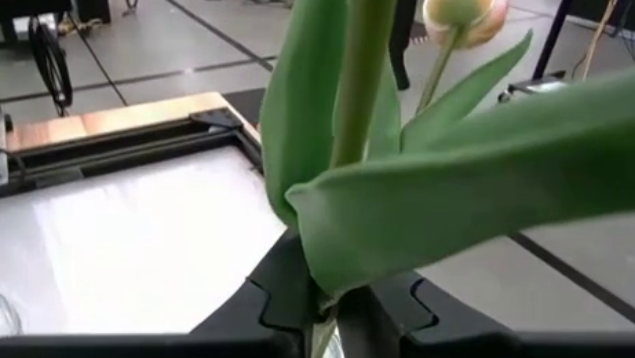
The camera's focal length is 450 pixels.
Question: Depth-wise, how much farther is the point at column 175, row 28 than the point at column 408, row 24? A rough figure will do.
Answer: approximately 76 cm

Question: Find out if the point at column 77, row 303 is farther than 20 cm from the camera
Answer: yes

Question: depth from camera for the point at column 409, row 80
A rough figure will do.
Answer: approximately 323 cm

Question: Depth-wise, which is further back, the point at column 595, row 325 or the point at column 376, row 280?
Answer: the point at column 595, row 325

